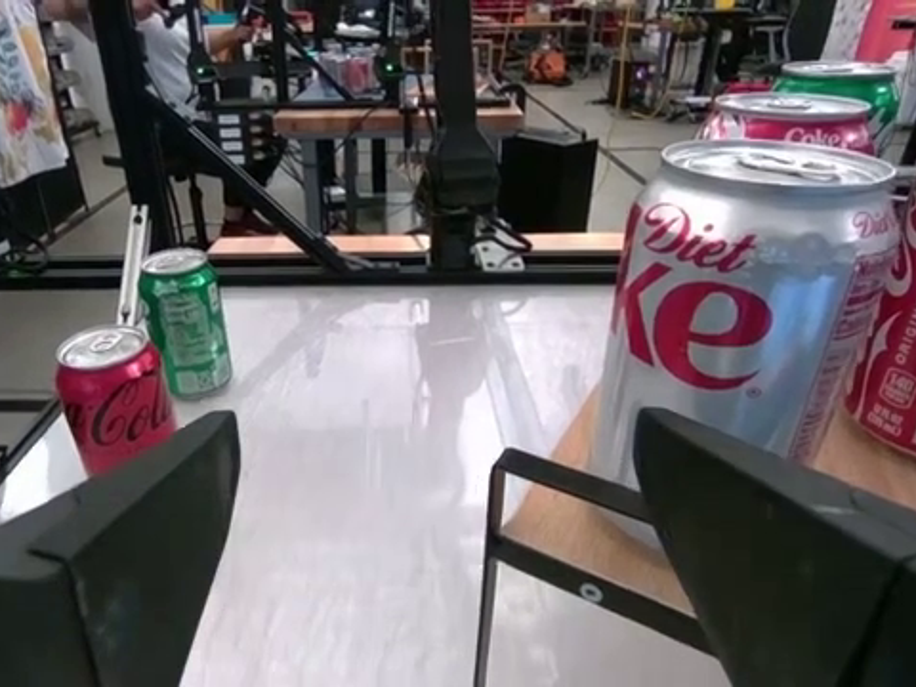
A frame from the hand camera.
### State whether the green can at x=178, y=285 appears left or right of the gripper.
left

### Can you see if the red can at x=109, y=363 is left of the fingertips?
Yes

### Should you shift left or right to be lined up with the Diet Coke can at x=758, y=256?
right

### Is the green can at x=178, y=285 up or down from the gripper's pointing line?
down

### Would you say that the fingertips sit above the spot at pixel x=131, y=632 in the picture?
Yes

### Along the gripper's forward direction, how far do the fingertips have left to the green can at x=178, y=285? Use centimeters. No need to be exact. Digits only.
40

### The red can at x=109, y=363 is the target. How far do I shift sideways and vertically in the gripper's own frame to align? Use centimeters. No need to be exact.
18 to the left, 9 down

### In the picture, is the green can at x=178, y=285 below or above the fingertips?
Above

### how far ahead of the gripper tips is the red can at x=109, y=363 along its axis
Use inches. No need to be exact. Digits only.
10

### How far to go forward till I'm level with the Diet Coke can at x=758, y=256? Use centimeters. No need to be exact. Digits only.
5

